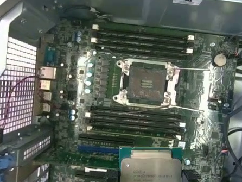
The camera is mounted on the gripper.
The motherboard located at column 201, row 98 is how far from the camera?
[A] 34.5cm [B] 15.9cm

A

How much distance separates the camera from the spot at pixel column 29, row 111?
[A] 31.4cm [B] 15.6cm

A

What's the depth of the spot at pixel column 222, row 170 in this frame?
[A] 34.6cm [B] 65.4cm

A

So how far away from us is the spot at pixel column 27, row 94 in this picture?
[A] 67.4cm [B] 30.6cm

B

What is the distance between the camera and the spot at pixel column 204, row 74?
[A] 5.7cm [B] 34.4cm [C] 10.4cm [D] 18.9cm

B

